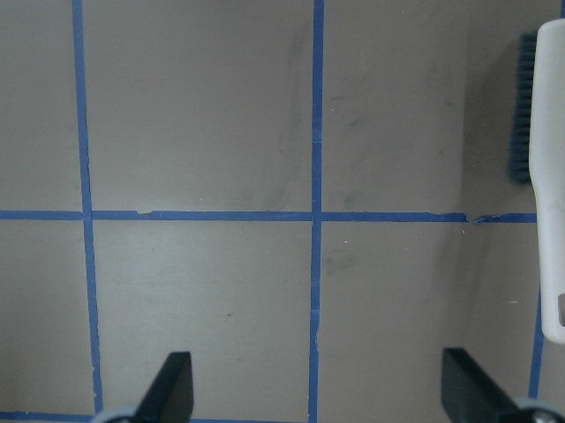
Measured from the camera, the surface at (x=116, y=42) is 16.3 inches away.
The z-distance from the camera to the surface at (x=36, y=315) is 18.1 inches.
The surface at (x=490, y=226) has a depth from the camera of 16.6 inches.
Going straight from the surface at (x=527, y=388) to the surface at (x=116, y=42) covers 22.4 inches.
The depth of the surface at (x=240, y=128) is 16.5 inches.
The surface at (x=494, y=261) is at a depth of 16.8 inches.
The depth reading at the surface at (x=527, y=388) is 17.5 inches.
